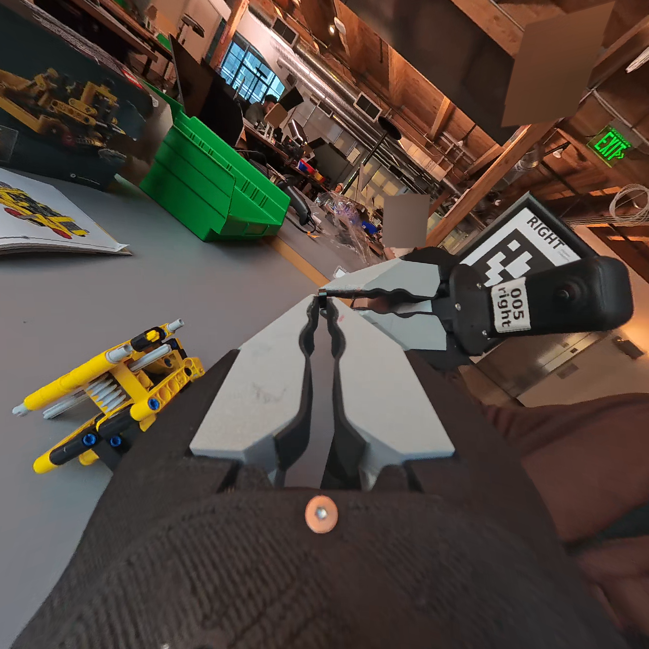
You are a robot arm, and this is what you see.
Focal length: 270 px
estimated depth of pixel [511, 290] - 0.21 m
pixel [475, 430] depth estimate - 0.07 m
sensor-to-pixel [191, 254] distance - 0.34 m
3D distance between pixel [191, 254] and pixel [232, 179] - 0.11 m
